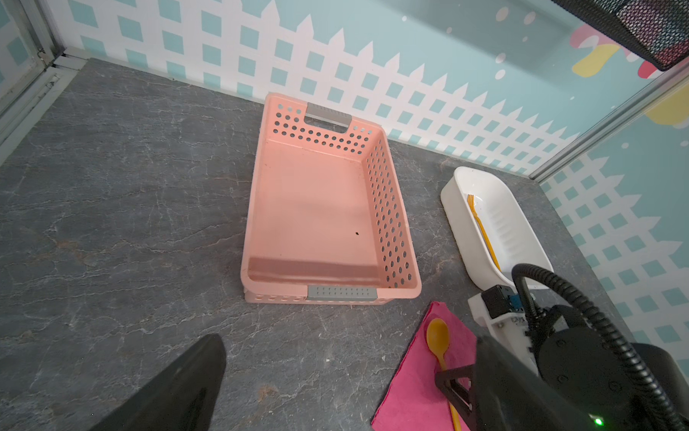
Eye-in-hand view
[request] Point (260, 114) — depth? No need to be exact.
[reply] 480mm
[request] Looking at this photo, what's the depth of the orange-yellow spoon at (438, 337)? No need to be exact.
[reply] 375mm
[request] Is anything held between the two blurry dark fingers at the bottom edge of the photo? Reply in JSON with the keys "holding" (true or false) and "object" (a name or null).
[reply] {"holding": false, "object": null}
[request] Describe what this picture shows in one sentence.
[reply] A pink plastic basket sits on a dark grey marbled surface beside a white tub and a pink cloth with a yellow spoon on it, with part of a black robot arm at the lower right and fence-patterned walls behind.
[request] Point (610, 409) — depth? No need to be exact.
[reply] 164mm
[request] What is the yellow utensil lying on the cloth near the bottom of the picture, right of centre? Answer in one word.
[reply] Spoon
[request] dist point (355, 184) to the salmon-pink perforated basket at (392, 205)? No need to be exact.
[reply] 107mm
